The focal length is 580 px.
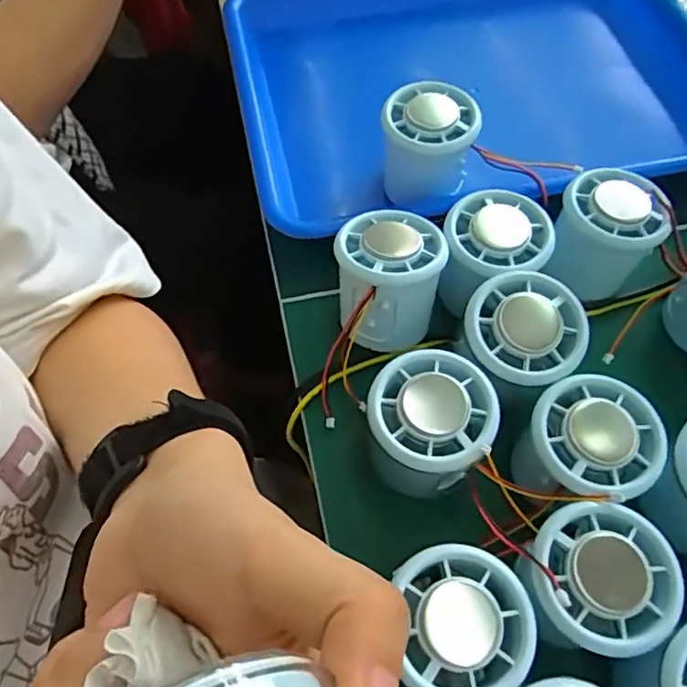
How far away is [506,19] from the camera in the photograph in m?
0.48

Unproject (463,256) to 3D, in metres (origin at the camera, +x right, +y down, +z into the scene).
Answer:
(0.062, -0.044, 0.299)

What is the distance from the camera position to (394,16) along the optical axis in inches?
18.99

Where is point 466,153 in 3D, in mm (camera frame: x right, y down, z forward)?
(72, -109, 339)

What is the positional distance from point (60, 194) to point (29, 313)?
0.07 metres

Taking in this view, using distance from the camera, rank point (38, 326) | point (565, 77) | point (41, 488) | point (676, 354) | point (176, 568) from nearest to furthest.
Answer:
point (176, 568), point (41, 488), point (38, 326), point (676, 354), point (565, 77)

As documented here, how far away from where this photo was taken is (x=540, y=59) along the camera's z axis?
1.603 ft

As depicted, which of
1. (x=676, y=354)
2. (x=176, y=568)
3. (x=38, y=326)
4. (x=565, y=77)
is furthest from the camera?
(x=565, y=77)

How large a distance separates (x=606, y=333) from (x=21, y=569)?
32.9 centimetres

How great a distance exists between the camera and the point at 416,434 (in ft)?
0.81

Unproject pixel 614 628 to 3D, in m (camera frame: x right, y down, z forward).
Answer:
(0.102, 0.108, 0.211)

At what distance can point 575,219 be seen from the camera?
0.31 m

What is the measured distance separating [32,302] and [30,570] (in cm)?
12.3

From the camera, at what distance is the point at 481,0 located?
475 mm

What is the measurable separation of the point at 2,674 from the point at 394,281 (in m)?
0.25

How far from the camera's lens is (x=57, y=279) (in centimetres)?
29.0

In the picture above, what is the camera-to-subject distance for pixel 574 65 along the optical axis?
47.6 centimetres

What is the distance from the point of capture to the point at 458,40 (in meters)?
0.49

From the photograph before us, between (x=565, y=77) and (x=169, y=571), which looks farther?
(x=565, y=77)

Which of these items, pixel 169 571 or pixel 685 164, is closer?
pixel 169 571

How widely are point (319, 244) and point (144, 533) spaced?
222 mm

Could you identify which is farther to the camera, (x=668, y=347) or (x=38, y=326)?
(x=668, y=347)

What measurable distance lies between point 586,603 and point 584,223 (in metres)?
0.19
